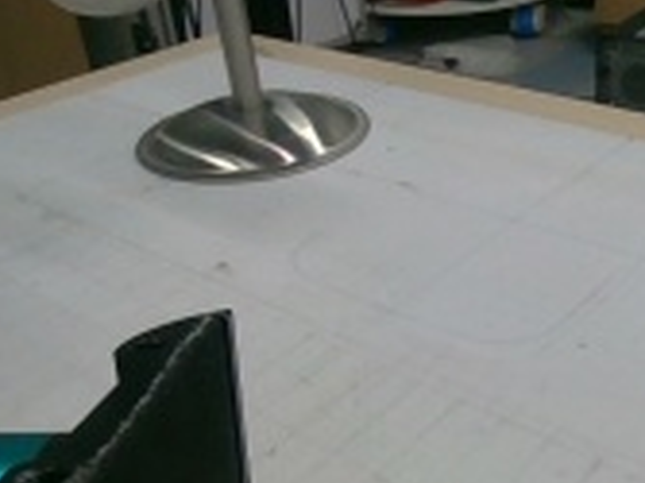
- Taking depth into account, what's the distance between the spot at x=554, y=195 and the spot at x=283, y=28?
- Looks like 128.2 cm.
- In terms of distance to the camera, which is greater: the spot at x=334, y=32 or the spot at x=283, y=28?
- The spot at x=334, y=32 is further away.
- delta depth the spot at x=17, y=334 vs the spot at x=183, y=411?
- Roughly 29.9 cm farther from the camera.
- What is the direct line distance between the spot at x=334, y=32 and the spot at x=592, y=226?
- ~247.0 cm
- What's the depth of the spot at x=569, y=214 in this frame?
- 42.4 cm, roughly.
- From where this photo was taken, how far away is the spot at x=592, y=226?
- Somewhere near 41.0 cm.
- Tell me how far into the scene the spot at x=554, y=195 sits, measured from the camera.
- Close to 44.4 cm.
